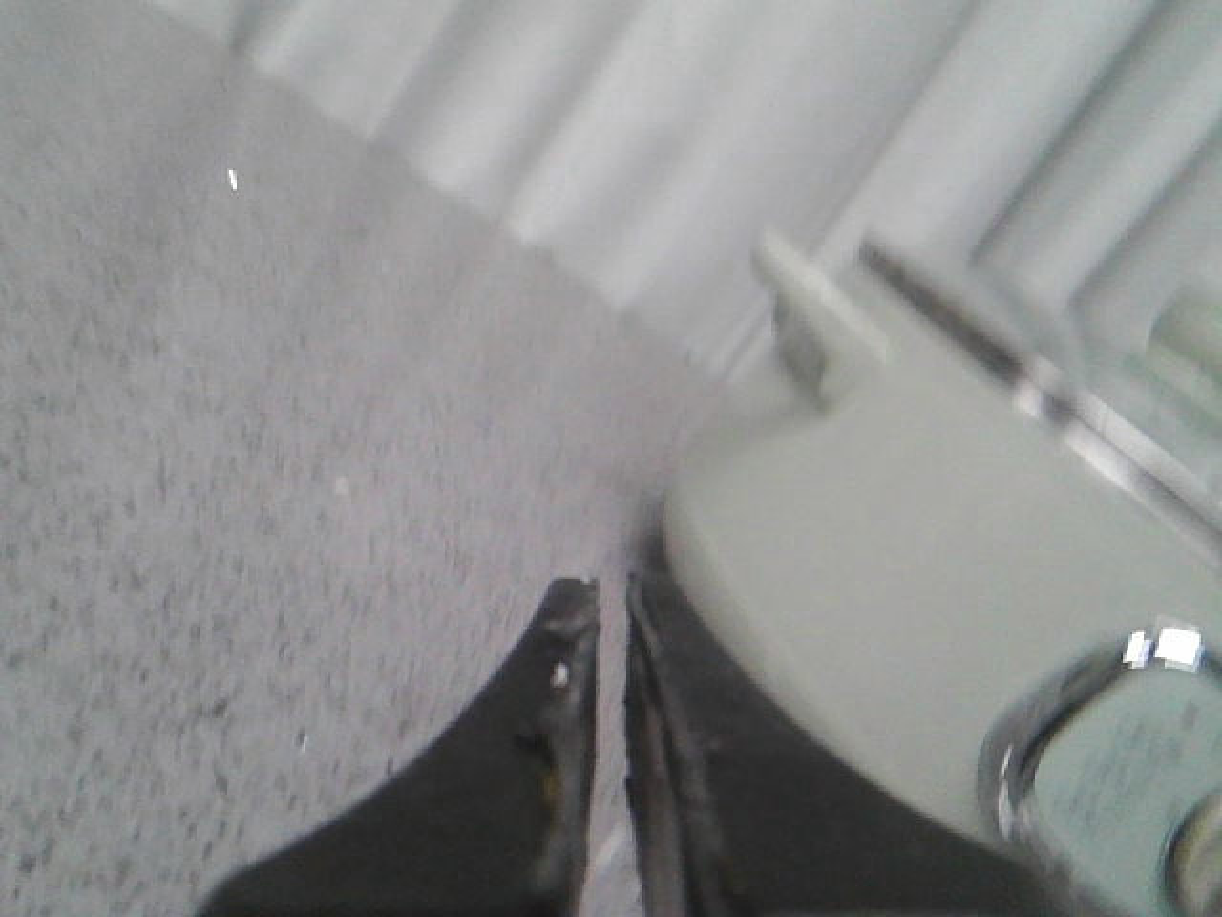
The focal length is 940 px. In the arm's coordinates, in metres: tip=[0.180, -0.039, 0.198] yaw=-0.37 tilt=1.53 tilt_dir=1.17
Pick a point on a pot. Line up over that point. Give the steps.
Pot: at (919, 574)
Going straight down, the gripper lands: below the picture
Offset right in the picture ≈ 0.110 m
Offset up in the picture ≈ 0.128 m
Picture right, in the arm's axes = (cos(yaw), sin(yaw)) = (cos(-0.37), sin(-0.37)) = (0.932, -0.362)
Picture up, in the arm's axes = (-sin(yaw), cos(yaw)) = (0.362, 0.932)
Move = offset right × picture right + offset up × picture up = 0.110 × (0.932, -0.362) + 0.128 × (0.362, 0.932) = (0.149, 0.079) m
New position = tip + move = (0.180, -0.039) + (0.149, 0.079) = (0.329, 0.040) m
Length of the move = √(0.149² + 0.079²) = 0.169 m
Already lined up (within 0.02 m)? 0.169 ≥ 0.02, so no
